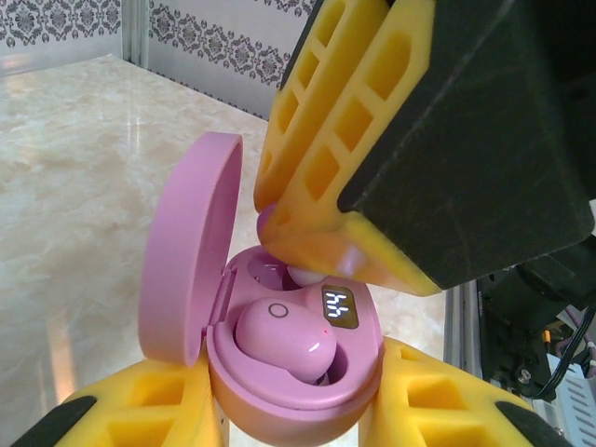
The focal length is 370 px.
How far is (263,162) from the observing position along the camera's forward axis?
0.10 meters

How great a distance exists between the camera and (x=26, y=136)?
45.6 centimetres

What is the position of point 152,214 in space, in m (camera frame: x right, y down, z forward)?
(-0.156, -0.013, 0.409)

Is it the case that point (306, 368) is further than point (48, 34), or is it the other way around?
point (48, 34)

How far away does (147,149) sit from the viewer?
50.5cm

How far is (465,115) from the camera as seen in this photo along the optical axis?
0.161ft

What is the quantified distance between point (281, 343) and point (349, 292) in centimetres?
3.0

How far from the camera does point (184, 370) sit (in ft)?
0.23

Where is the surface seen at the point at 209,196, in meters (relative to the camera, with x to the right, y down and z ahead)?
(-0.014, -0.005, 0.063)

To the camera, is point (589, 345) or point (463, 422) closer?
point (463, 422)

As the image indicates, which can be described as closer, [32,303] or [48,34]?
[32,303]

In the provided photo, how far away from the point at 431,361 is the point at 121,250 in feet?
1.13

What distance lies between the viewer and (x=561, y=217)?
0.217ft

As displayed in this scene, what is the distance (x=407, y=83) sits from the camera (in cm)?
5.3

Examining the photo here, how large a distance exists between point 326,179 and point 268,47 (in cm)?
69.4

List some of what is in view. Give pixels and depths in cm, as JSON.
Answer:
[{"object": "small display", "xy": [340, 307], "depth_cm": 9.0}]

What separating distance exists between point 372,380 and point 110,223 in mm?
374

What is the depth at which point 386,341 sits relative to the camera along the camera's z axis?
85 mm
